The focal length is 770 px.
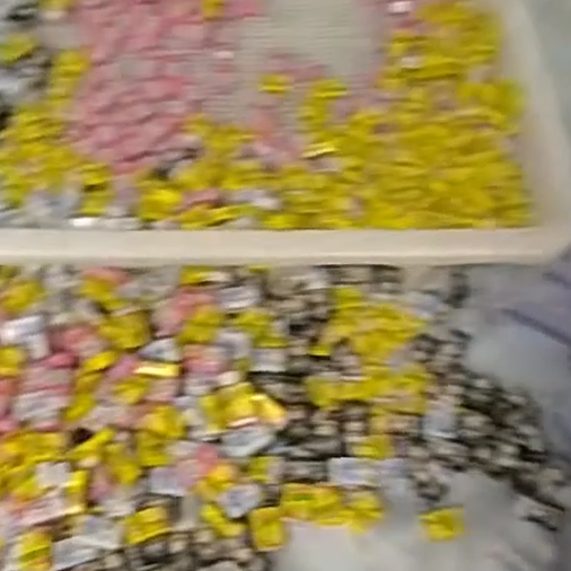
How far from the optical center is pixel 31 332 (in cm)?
50.1

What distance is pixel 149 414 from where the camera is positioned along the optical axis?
489 mm

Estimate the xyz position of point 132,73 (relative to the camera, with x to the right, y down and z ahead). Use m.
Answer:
(-0.127, -0.170, 0.639)

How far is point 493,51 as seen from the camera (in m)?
0.666

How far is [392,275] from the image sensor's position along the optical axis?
1.965 ft

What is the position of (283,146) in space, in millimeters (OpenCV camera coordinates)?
(-5, -104, 613)

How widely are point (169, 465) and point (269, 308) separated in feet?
0.451

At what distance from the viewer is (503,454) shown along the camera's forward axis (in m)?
0.534

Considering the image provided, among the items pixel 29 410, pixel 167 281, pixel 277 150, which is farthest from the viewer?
pixel 277 150

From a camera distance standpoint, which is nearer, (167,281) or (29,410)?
(29,410)

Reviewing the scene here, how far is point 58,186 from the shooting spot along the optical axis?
553mm

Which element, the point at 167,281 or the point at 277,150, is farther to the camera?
the point at 277,150

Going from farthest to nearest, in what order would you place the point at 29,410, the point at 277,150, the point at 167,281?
the point at 277,150, the point at 167,281, the point at 29,410

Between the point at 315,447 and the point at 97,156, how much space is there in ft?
0.883

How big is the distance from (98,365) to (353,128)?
28.6 centimetres

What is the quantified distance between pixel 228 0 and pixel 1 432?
1.365ft

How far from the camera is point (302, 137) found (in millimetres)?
622

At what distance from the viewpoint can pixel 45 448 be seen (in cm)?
46.6

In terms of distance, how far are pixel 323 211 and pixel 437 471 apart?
0.196 metres

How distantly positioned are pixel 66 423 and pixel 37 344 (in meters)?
0.055

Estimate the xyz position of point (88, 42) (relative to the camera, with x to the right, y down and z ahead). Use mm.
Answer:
(-167, -201, 651)

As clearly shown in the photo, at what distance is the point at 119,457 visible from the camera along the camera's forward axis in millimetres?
472
